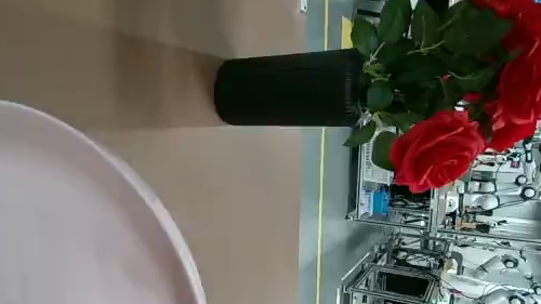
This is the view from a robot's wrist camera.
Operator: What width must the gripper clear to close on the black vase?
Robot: 8.7 cm
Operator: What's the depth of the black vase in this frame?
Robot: 50.9 cm
